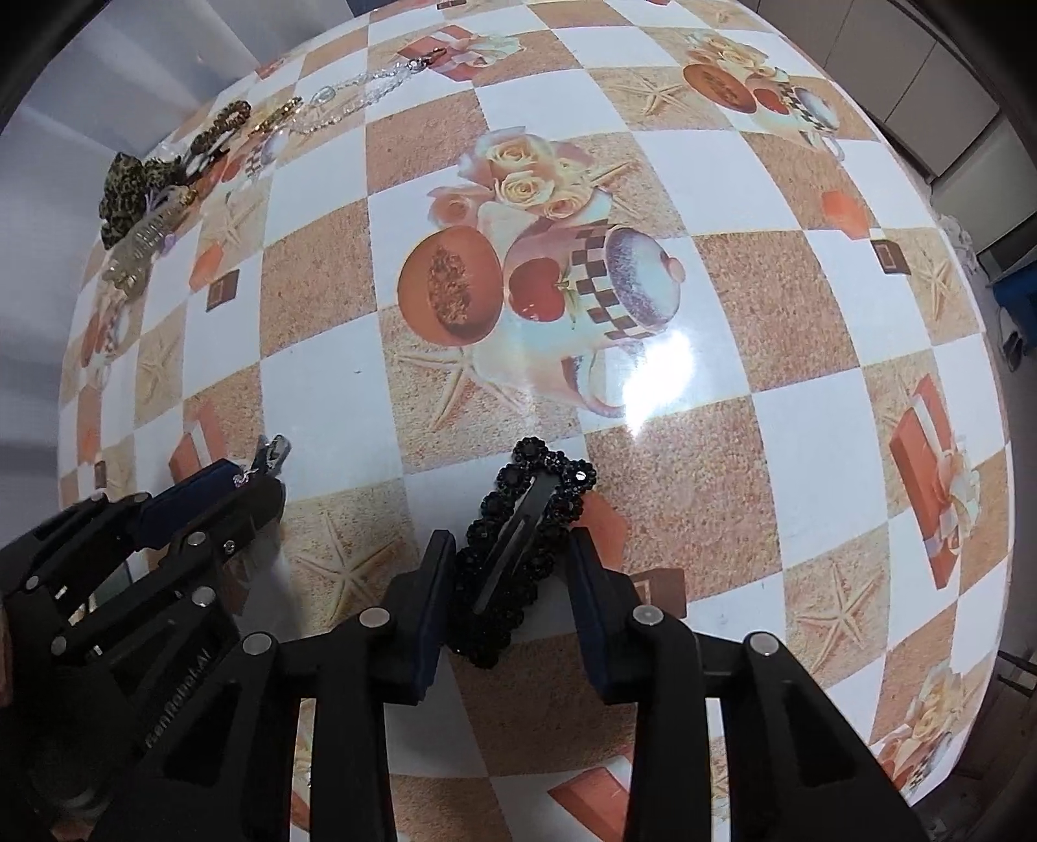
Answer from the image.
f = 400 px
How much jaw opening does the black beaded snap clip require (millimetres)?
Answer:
29 mm
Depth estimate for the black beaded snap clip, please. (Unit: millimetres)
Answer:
117 mm
